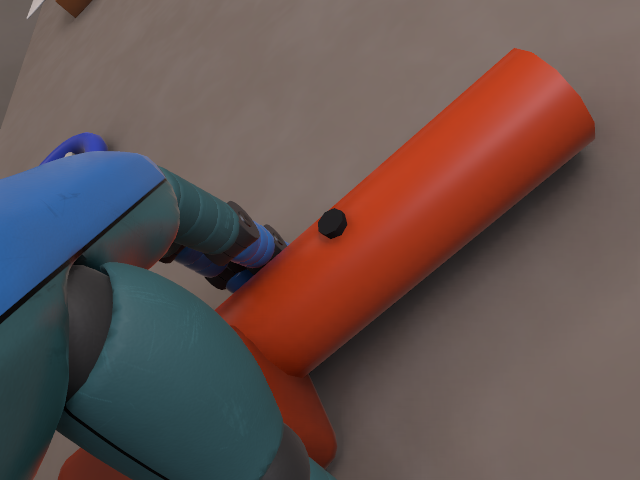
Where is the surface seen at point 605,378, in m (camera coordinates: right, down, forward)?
(0.077, 0.037, 0.144)

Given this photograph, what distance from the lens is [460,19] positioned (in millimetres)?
253

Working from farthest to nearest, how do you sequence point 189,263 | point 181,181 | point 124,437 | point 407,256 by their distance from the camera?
point 189,263
point 407,256
point 181,181
point 124,437

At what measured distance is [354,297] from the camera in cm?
17.1

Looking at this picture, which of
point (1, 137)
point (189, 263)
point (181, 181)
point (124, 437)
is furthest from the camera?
point (1, 137)

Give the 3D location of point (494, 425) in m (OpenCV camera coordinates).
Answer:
(0.051, 0.054, 0.156)

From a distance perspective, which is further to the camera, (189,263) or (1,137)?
(1,137)

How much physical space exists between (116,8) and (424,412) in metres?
0.67

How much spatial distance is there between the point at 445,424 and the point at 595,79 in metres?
0.13

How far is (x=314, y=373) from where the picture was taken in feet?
0.67

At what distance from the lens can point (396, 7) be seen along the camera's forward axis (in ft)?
0.95

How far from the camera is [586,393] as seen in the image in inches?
5.72

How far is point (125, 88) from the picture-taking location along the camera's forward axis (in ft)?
1.63

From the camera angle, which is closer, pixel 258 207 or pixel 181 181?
pixel 181 181

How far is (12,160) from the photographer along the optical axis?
616mm

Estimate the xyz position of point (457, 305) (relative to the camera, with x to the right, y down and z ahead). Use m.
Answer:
(0.047, 0.022, 0.182)

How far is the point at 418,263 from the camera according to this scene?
170 millimetres

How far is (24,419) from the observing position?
64 mm

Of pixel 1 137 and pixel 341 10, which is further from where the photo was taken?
pixel 1 137

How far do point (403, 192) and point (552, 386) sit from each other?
0.07 m

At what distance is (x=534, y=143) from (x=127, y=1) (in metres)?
0.63

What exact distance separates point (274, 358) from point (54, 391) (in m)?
0.11

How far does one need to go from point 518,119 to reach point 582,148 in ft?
0.09
